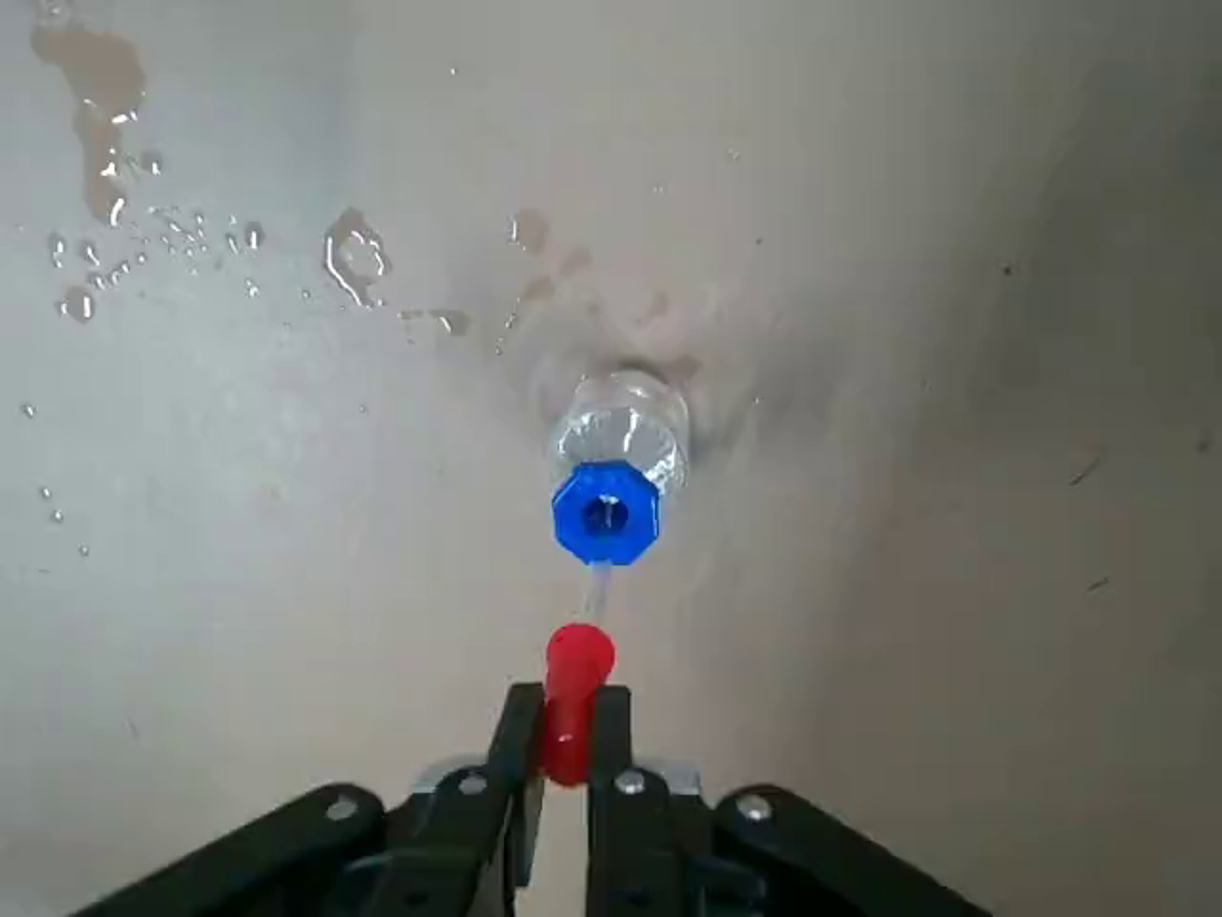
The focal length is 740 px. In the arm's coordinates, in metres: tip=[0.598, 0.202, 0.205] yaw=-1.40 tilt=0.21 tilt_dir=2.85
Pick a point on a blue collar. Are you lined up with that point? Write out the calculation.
Blue collar: pixel (604, 512)
Spot straight below the gripper: (614, 543)
Error right in the picture ≈ -0.004 m
Error up in the picture ≈ 0.009 m
Picture right, in the arm's axes = (cos(yaw), sin(yaw)) = (cos(-1.40), sin(-1.40)) = (0.170, -0.985)
Picture up, in the arm's axes = (-sin(yaw), cos(yaw)) = (0.985, 0.170)
Move = error right · picture right + error up · picture up = -0.004 · (0.170, -0.985) + 0.009 · (0.985, 0.170) = (0.008, 0.005) m
New position = tip + move = (0.598, 0.202) + (0.008, 0.005) = (0.606, 0.207) m
Distance to move = √(0.008² + 0.005²) = 0.009 m
Lined up (within 0.02 m)? 0.009 < 0.02, so yes
